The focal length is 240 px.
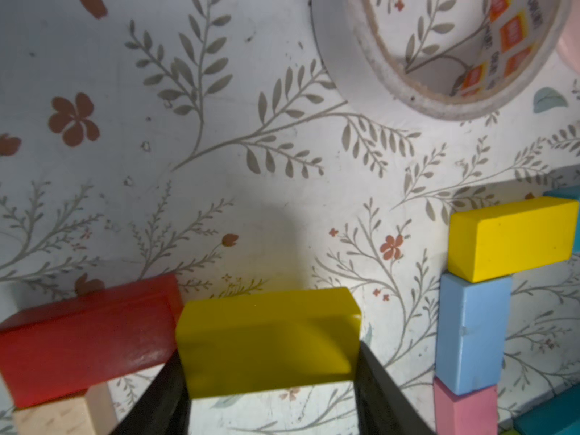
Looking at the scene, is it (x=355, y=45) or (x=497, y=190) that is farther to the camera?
(x=497, y=190)

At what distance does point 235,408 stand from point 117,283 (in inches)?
3.18

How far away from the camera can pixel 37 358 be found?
0.078 meters

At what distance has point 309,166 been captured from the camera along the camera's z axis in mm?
106

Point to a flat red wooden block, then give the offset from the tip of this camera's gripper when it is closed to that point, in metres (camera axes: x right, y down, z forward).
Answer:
[86, 339], offset (-0.065, -0.010, -0.014)

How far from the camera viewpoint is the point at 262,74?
0.094m

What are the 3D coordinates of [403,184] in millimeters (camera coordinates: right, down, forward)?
(53, -15, 120)

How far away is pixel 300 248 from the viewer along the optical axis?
0.368 feet

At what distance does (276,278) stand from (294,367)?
0.036m

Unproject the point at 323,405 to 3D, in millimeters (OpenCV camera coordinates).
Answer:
(17, 95, 133)

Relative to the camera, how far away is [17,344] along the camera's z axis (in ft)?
0.248

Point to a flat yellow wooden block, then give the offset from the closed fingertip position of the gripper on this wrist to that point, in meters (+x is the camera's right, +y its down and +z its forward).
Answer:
(267,331), offset (0.000, -0.015, -0.016)

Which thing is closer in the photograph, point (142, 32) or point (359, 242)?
point (142, 32)

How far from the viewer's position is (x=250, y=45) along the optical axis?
9.1cm

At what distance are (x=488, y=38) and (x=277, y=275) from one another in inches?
5.37

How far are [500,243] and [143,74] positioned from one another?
16.7cm

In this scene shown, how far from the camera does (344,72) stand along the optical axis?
0.301 ft

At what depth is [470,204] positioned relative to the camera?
0.133 meters
